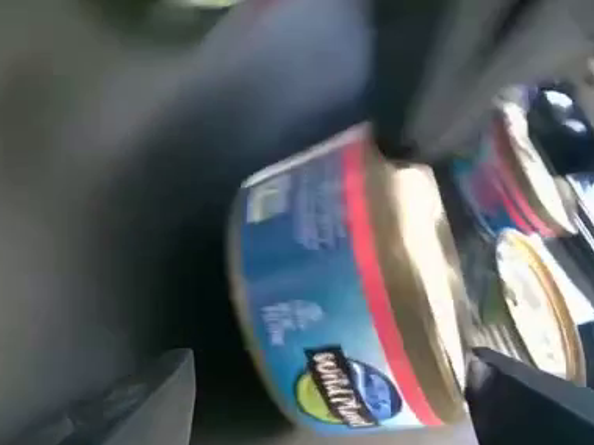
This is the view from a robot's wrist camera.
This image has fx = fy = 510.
(1) wrist camera vertical offset from the gripper's centerline to the can @ (346, 275)
Solution: 2.0 centimetres up
(2) By how much should the gripper move forward to bring its tips level with the can @ (346, 275)?
Solution: 0.6 centimetres
